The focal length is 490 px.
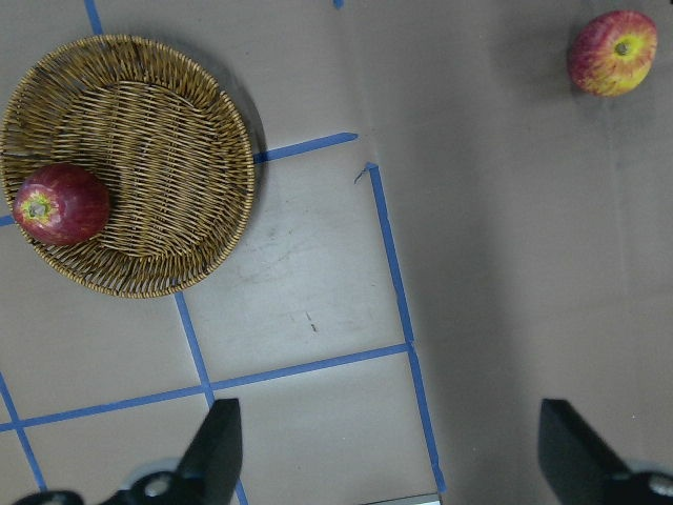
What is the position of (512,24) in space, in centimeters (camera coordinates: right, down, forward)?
(16.2, -22.1, 47.5)

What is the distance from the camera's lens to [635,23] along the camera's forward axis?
0.43 m

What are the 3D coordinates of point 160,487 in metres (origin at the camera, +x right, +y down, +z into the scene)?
(-0.038, 0.049, 0.101)

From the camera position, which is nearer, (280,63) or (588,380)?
(280,63)

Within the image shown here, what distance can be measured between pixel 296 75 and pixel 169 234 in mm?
214

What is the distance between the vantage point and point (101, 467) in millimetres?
608

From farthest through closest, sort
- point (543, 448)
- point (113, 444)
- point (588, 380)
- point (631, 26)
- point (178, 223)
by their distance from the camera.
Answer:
point (113, 444), point (588, 380), point (178, 223), point (631, 26), point (543, 448)

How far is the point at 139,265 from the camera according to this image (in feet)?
1.75

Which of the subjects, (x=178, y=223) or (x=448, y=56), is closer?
(x=448, y=56)

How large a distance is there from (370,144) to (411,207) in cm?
7.9

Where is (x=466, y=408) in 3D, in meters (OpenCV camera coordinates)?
(0.141, 0.183, 0.575)

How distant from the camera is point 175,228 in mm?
528

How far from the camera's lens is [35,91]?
48.1 centimetres

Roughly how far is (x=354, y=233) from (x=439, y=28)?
0.718 feet

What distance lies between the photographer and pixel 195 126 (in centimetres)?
50.3

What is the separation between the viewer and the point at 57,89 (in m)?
0.49

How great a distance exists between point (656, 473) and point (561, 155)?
453mm

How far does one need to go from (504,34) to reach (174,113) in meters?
0.34

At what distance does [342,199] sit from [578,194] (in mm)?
247

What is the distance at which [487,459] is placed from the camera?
1.933 feet

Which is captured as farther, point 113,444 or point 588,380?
point 113,444

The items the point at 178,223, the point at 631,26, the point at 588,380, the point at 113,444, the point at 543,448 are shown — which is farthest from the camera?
the point at 113,444

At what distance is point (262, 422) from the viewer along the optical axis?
587 mm
